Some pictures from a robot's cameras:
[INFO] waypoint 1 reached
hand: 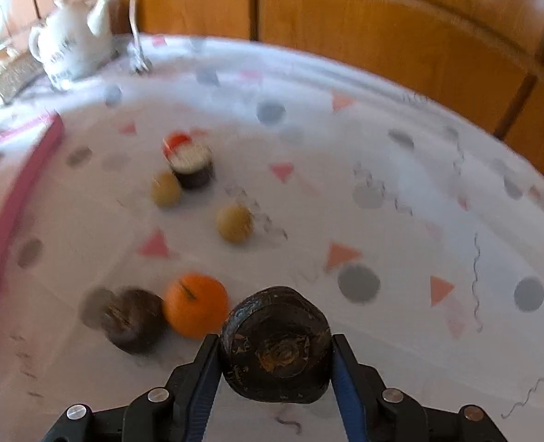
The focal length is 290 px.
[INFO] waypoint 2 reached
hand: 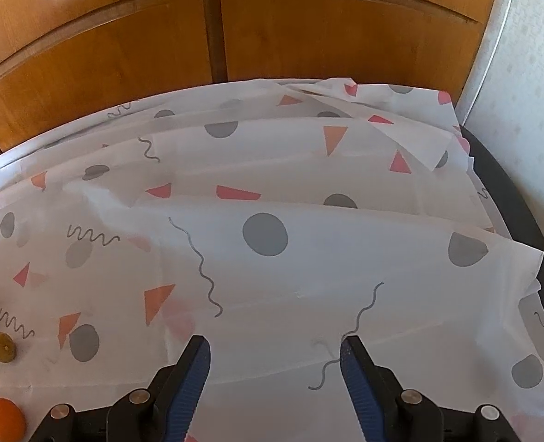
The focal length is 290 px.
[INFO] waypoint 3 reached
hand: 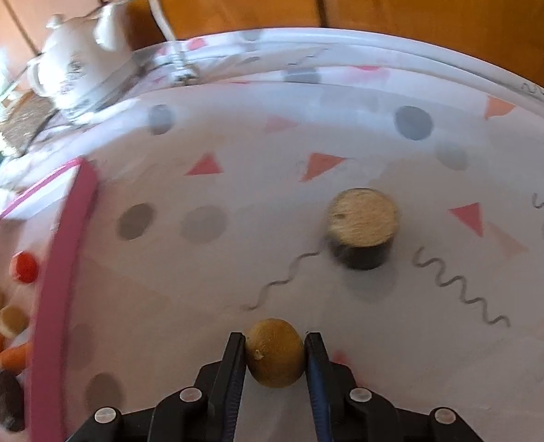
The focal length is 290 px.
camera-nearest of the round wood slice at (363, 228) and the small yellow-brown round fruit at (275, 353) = the small yellow-brown round fruit
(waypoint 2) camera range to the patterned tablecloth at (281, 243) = 19 centimetres
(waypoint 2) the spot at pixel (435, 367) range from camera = 15 centimetres
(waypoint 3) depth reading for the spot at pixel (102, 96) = 35 centimetres
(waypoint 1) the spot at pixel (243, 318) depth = 10 centimetres
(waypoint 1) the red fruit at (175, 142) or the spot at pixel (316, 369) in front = the spot at pixel (316, 369)
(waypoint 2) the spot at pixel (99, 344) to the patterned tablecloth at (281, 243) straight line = 15 centimetres
